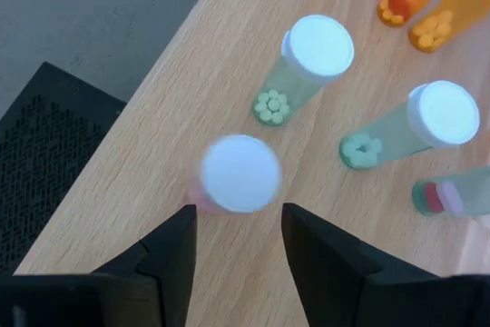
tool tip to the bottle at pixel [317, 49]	6.8 centimeters
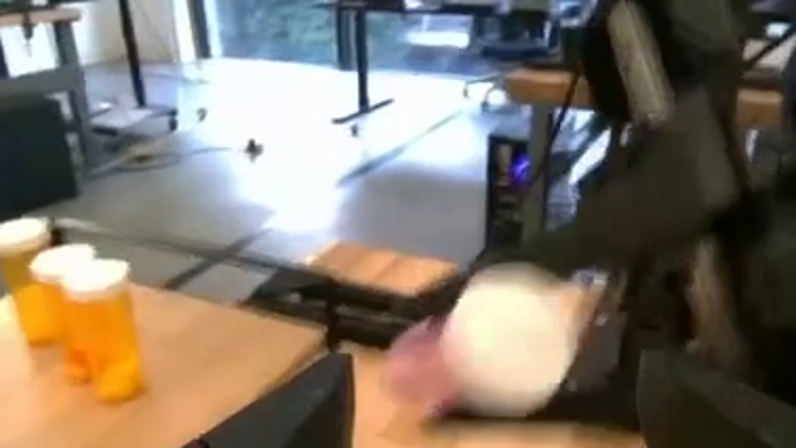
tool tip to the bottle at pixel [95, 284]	23.4 centimeters
